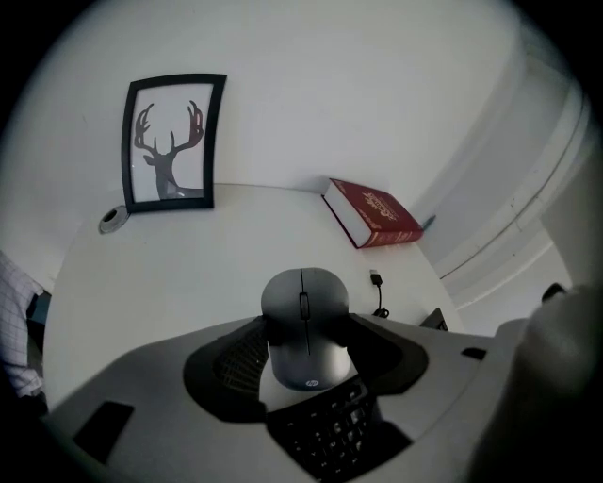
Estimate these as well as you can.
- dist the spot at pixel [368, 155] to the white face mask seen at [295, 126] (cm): not found
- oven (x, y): can't see any oven
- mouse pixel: [304, 300]
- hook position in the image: not in the image
